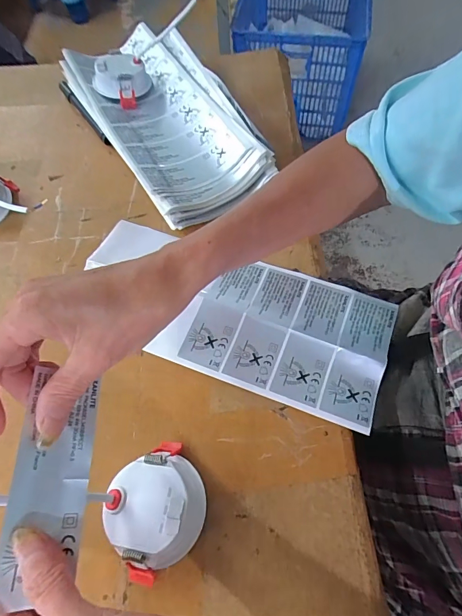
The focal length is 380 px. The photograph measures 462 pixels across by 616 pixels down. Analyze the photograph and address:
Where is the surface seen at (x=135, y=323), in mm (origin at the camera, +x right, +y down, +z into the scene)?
(-52, 8, 209)

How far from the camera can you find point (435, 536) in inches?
12.32

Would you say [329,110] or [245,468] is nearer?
[245,468]

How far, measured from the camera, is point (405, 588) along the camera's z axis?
0.36m

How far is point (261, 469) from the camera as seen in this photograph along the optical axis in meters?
0.29

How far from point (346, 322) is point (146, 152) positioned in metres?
0.29

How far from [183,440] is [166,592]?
0.10 meters

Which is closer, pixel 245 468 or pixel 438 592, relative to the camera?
pixel 245 468

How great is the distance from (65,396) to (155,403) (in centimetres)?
11.7

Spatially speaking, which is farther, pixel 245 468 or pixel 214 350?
pixel 214 350

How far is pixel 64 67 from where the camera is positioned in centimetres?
50.4

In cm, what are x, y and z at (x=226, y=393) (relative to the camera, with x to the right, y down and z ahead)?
(-0.4, 7.2, 32.1)

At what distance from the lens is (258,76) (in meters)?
0.53

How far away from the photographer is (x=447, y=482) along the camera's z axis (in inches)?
12.43

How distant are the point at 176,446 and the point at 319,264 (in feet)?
0.70

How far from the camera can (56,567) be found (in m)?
0.19

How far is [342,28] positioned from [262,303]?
7.021ft

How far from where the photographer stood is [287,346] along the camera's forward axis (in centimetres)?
33.3

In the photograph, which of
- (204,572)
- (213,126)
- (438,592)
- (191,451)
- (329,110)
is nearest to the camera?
(204,572)

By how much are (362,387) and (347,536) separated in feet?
0.36

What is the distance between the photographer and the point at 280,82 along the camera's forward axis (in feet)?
1.73

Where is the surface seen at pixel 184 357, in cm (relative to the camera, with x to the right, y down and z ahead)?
(-4.1, 4.3, 33.4)

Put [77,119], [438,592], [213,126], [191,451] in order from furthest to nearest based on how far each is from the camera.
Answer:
[77,119], [213,126], [438,592], [191,451]
